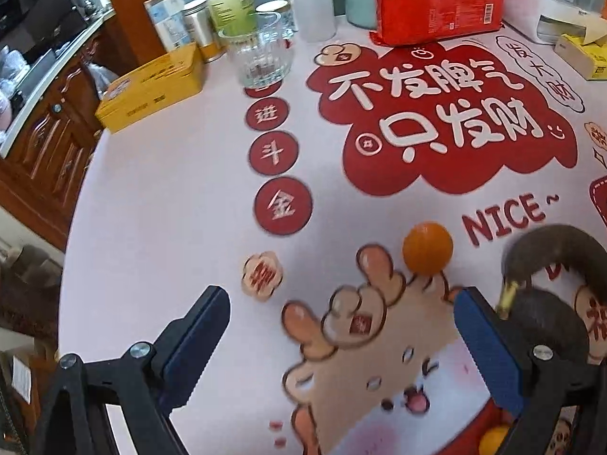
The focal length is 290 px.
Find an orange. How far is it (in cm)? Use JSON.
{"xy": [428, 247], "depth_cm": 19.8}
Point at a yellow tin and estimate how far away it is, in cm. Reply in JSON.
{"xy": [150, 87], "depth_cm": 33.8}
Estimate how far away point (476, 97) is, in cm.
32.6
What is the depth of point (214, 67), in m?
0.41
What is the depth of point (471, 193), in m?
0.26
